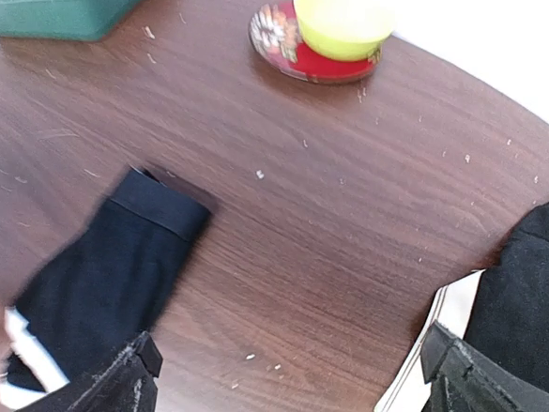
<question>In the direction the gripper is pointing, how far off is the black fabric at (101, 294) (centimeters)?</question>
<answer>8.8cm more.</answer>
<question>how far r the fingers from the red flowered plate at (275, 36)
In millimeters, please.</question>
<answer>352mm.</answer>
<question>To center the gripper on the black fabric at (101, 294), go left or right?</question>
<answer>Left, no doubt.</answer>
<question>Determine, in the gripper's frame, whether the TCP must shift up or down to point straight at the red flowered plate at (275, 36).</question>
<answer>Shift up.</answer>
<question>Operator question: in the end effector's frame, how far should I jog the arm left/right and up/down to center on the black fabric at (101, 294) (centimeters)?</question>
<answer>The gripper should go 14.1cm left and 6.9cm down.</answer>
